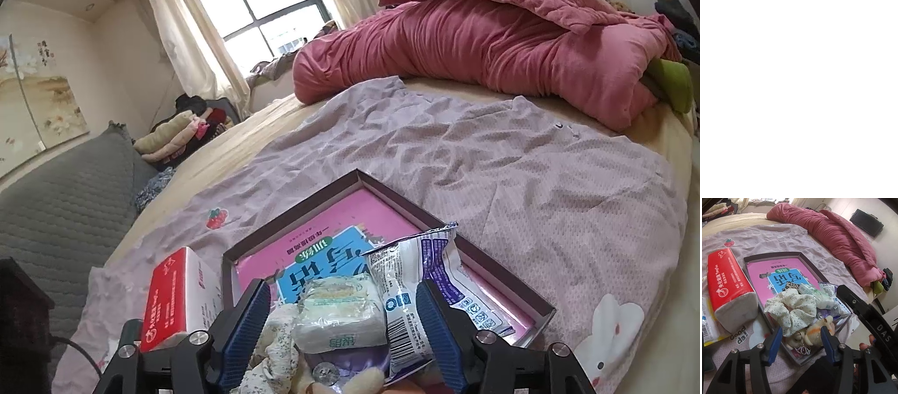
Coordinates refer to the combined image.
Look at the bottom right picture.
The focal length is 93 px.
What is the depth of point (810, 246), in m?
0.48
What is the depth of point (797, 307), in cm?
16.5
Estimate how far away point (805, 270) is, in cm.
32.4
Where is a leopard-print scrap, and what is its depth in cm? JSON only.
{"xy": [792, 285], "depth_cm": 23.6}
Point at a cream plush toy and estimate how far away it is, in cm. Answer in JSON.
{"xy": [811, 336], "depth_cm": 15.3}
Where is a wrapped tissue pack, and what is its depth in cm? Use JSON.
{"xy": [818, 294], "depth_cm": 18.4}
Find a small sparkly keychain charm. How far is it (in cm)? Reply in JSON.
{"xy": [803, 349], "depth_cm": 15.5}
